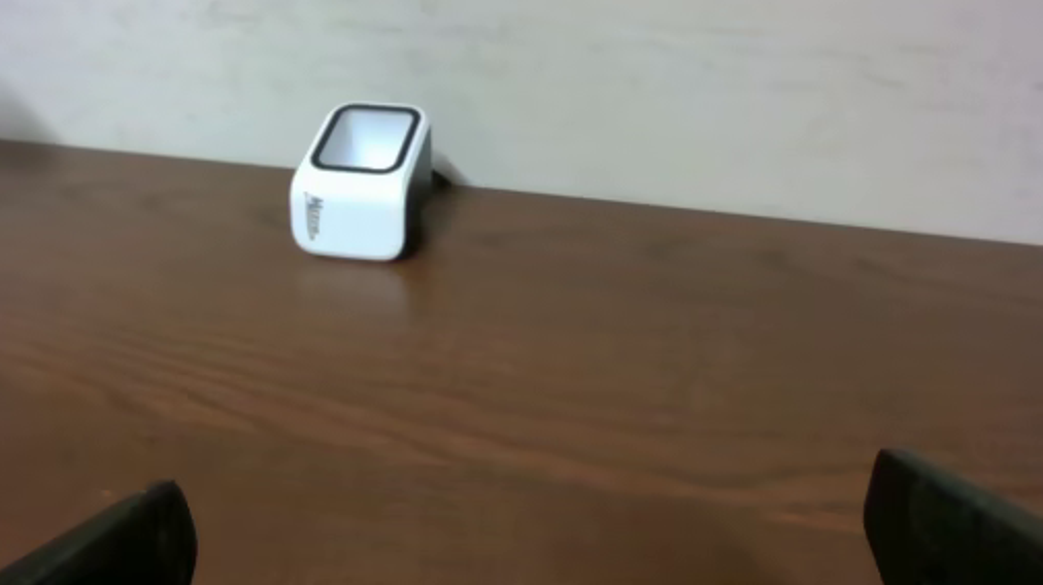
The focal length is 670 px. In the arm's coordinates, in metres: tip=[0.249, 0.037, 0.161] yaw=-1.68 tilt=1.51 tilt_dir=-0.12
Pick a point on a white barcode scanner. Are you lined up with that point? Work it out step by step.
White barcode scanner: pixel (359, 192)
Spot straight below the gripper: below the picture
Offset right in the picture ~ -0.106 m
Offset up in the picture ~ 0.382 m
Picture right, in the arm's axes = (cos(yaw), sin(yaw)) = (cos(-1.68), sin(-1.68)) = (-0.109, -0.994)
Picture up, in the arm's axes = (-sin(yaw), cos(yaw)) = (0.994, -0.109)
Move = offset right * picture right + offset up * picture up = -0.106 * (-0.109, -0.994) + 0.382 * (0.994, -0.109) = (0.391, 0.064) m
New position = tip + move = (0.249, 0.037) + (0.391, 0.064) = (0.640, 0.101) m
Length of the move = sqrt(0.391**2 + 0.064**2) = 0.396 m
Lined up (within 0.02 m)? 0.396 >= 0.02, so no
